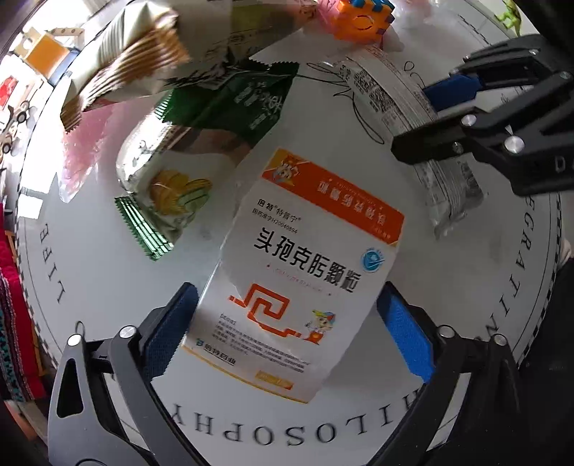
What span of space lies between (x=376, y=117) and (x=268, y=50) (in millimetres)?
100

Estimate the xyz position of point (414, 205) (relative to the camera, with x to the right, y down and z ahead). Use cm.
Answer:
(7.8, -1.5, 12.0)

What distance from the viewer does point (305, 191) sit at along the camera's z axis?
0.088m

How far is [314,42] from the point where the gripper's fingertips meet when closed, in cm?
18.9

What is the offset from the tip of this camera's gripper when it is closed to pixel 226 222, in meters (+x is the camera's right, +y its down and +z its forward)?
(-0.034, -0.039, -0.011)

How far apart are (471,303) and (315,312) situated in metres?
0.127

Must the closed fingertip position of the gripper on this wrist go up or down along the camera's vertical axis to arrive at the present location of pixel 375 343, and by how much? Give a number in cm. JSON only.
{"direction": "down", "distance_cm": 3.2}

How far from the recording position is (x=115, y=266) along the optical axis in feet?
0.379

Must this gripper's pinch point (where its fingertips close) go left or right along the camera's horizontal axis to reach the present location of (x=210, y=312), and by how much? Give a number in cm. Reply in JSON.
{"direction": "left", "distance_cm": 3.2}

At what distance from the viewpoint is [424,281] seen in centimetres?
11.6

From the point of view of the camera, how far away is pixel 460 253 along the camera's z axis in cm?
11.7

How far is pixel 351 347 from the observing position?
0.366ft

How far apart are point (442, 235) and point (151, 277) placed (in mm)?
185

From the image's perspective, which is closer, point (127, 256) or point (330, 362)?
point (330, 362)

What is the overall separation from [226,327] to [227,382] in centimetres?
6.1

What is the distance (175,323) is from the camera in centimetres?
8.0

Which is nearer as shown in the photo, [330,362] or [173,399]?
[330,362]

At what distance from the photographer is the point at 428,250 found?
0.118 metres

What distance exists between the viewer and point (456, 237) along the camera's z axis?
0.388ft

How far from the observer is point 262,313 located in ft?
0.273

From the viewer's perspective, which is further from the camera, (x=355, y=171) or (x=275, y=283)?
(x=355, y=171)

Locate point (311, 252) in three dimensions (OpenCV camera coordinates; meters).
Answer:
(0.009, 0.009, 0.085)

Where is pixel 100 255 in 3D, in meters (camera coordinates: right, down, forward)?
(-0.136, 0.018, 0.116)

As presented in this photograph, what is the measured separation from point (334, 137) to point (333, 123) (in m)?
0.011

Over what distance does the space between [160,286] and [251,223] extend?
0.256ft
